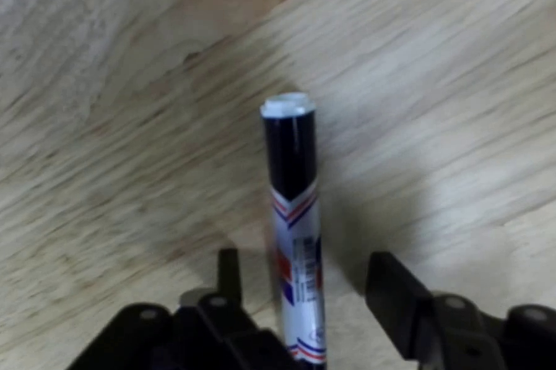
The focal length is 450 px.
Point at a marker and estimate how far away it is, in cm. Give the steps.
Pixel: (295, 247)
Edges: (274, 237), (320, 232)
Span in pixels = sqrt((320 - 274)^2 + (237 - 232)^2) = 46 px
Real span: about 1.5 cm
Depth = focal length * real span / span in pixels = 450 * 1.5 / 46 = 14.7 cm
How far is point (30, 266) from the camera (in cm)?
17.0
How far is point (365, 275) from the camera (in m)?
0.17
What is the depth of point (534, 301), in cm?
17.7
